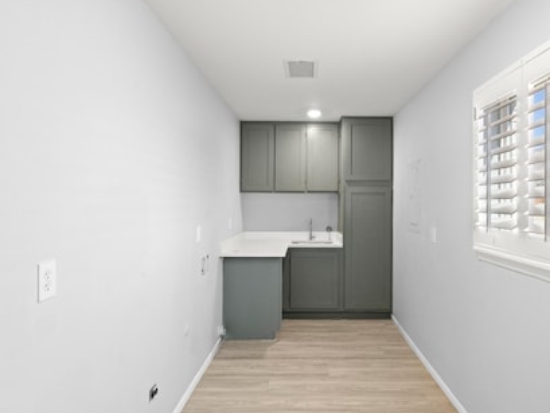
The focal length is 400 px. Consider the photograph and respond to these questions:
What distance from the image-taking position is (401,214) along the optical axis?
4255 millimetres

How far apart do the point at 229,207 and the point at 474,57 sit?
294 centimetres

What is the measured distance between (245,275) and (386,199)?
1899 millimetres

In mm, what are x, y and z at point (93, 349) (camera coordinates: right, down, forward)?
(-713, 567, 1678)

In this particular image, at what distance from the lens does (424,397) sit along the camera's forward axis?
2.81 metres

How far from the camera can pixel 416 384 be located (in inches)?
119

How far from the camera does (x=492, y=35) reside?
213cm

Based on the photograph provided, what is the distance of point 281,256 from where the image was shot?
3.98 meters

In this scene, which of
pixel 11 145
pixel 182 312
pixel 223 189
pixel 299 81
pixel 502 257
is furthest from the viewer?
pixel 223 189

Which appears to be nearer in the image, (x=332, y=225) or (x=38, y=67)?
(x=38, y=67)

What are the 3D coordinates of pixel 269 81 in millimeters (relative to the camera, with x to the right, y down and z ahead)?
(-32, -1059, 3400)

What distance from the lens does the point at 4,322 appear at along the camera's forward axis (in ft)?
3.94

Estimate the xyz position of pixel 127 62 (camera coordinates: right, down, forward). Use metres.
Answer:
(-0.69, -0.68, 1.96)

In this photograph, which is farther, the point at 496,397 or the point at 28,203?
the point at 496,397

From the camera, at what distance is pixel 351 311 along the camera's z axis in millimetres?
4762

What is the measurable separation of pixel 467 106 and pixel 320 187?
2.67 metres

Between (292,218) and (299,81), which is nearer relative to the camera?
(299,81)

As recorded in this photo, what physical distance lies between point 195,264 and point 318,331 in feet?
6.20

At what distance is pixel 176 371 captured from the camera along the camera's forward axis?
2705 millimetres

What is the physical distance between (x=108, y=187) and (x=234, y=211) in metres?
3.08

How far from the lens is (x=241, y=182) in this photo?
512 centimetres

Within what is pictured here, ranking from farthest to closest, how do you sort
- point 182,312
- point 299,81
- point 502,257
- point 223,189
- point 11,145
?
point 223,189, point 299,81, point 182,312, point 502,257, point 11,145

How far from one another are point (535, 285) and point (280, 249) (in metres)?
2.86
